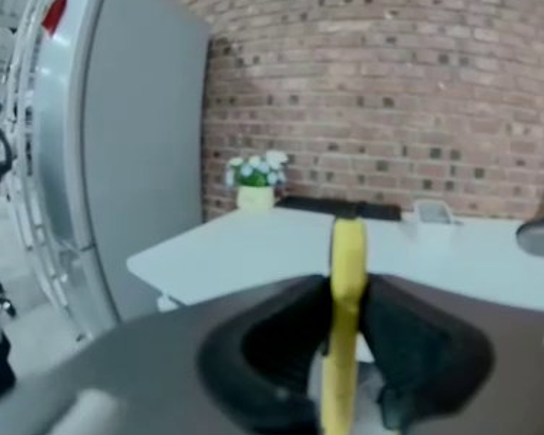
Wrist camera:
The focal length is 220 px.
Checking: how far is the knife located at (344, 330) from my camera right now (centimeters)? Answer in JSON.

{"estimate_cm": 10.5}

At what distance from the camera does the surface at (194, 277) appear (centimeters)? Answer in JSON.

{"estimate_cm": 41.4}

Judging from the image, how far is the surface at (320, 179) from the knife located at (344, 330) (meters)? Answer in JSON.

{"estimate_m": 0.736}

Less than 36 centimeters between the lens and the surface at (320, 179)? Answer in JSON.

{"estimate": false}

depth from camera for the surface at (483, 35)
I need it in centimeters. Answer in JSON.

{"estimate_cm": 34.9}

